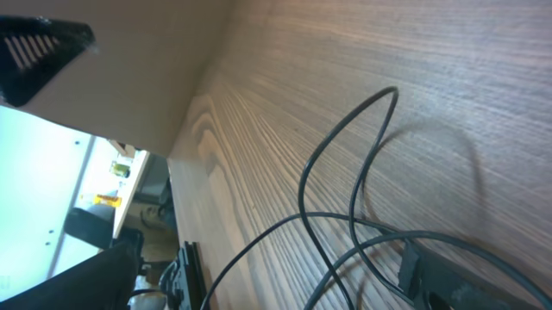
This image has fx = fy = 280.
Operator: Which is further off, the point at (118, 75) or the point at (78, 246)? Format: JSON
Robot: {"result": "point at (78, 246)"}
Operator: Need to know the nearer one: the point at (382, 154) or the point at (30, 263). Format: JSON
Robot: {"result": "point at (382, 154)"}
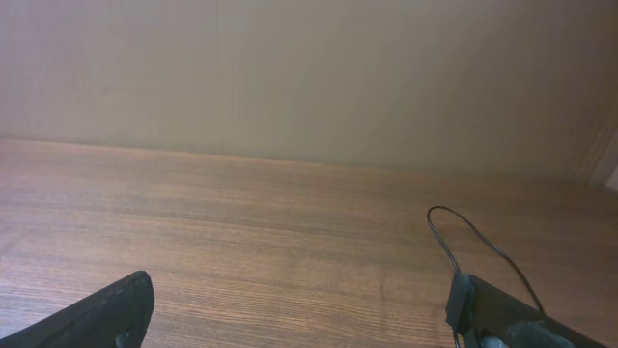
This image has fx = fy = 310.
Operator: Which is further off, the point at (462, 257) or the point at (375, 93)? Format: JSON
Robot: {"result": "point at (375, 93)"}
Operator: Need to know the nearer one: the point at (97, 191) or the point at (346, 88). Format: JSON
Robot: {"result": "point at (97, 191)"}
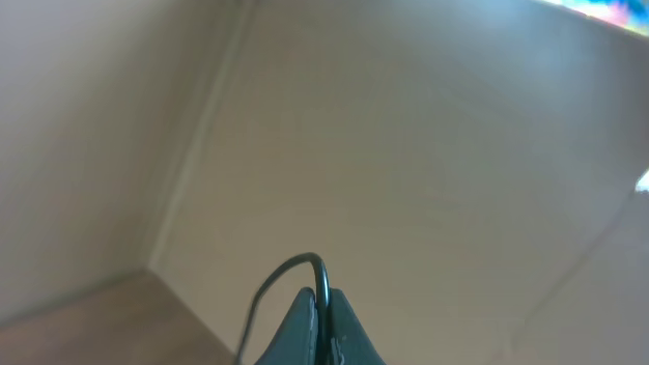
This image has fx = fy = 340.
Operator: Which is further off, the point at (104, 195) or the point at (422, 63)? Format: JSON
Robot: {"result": "point at (104, 195)"}
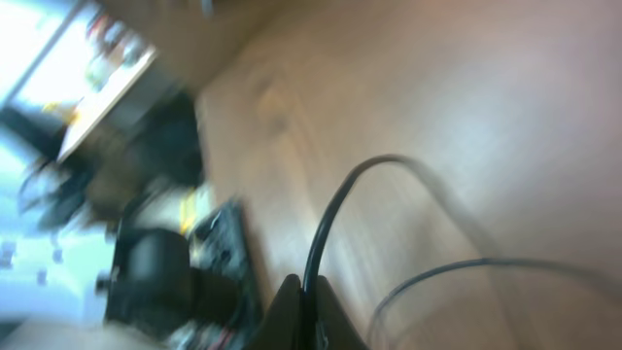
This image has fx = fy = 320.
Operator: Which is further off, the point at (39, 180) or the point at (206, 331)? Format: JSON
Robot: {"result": "point at (39, 180)"}
